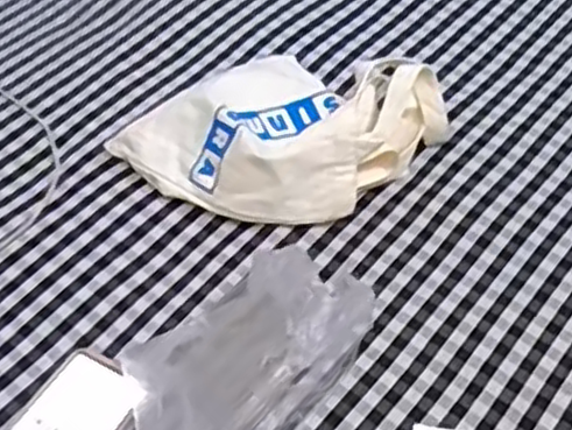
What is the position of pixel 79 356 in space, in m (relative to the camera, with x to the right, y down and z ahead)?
(-0.171, 0.118, 0.700)

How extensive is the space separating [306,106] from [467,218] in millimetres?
204

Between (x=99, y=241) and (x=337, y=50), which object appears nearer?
(x=99, y=241)

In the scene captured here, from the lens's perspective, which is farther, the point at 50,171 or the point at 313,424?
the point at 50,171

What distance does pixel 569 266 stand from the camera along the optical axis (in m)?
0.734

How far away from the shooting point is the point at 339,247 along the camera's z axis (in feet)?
2.547

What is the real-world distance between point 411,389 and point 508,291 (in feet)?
0.437

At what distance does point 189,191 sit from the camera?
0.801 m

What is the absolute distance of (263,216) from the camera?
2.548ft

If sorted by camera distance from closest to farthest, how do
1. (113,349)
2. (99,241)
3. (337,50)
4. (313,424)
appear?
(313,424)
(113,349)
(99,241)
(337,50)

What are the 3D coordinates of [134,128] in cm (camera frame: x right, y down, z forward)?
(-15.2, -8.7, 85.0)

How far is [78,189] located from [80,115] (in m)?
0.110

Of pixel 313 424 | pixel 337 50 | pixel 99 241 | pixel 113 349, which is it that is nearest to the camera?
pixel 313 424

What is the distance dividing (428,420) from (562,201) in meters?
0.279

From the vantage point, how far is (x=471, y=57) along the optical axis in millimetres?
950

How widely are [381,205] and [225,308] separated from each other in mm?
200

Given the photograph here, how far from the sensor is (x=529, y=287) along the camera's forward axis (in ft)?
2.358

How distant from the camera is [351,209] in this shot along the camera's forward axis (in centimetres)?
78.3

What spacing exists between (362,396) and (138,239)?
0.889ft

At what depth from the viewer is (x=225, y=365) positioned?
0.665 meters

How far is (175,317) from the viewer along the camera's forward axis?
2.386 ft

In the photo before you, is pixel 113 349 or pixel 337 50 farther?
pixel 337 50

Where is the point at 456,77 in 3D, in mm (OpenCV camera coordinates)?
(195, -157, 932)
